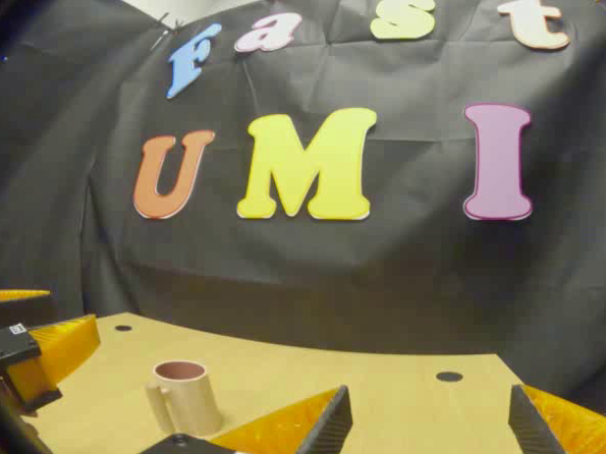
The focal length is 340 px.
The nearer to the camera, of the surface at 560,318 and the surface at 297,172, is the surface at 560,318.
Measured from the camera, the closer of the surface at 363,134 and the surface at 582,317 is the surface at 582,317.
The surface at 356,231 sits 757 mm from the camera.
